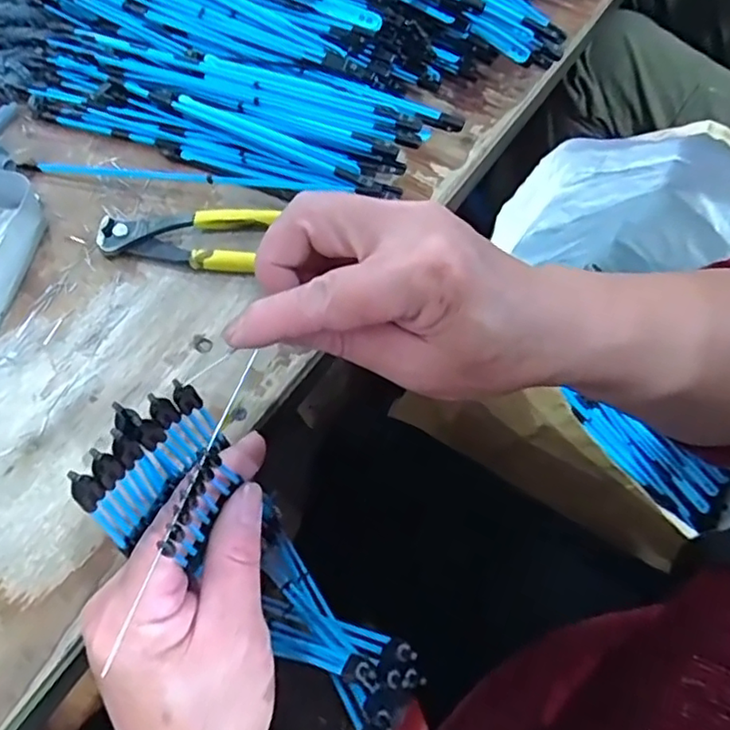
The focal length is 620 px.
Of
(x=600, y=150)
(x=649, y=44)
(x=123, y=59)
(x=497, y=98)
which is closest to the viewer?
(x=123, y=59)

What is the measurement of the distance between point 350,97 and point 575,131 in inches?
18.47

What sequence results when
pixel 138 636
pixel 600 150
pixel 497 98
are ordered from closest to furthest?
pixel 138 636 → pixel 497 98 → pixel 600 150

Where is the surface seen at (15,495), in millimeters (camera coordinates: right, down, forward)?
(-183, 67, 319)

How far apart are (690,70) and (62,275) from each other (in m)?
0.687

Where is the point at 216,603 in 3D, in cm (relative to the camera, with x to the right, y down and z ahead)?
(-5.4, 8.2, 22.7)

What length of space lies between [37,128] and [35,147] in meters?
0.018

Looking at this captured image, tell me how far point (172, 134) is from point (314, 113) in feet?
0.364

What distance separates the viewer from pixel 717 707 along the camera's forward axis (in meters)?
0.203

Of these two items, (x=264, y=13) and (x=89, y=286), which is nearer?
(x=89, y=286)

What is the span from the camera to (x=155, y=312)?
377mm

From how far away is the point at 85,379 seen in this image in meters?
0.353

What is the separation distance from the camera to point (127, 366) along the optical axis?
358 millimetres

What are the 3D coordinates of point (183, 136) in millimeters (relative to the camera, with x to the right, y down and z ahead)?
(-136, -171, 430)

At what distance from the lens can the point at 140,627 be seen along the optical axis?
21.2cm

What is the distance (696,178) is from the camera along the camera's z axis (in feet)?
2.094

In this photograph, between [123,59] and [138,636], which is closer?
[138,636]

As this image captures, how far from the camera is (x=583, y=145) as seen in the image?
53.2 centimetres

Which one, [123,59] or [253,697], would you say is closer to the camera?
[253,697]

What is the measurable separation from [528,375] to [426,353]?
39 millimetres

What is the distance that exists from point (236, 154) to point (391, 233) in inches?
10.41

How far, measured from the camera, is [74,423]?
1.114ft

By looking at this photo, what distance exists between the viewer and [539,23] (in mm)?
447
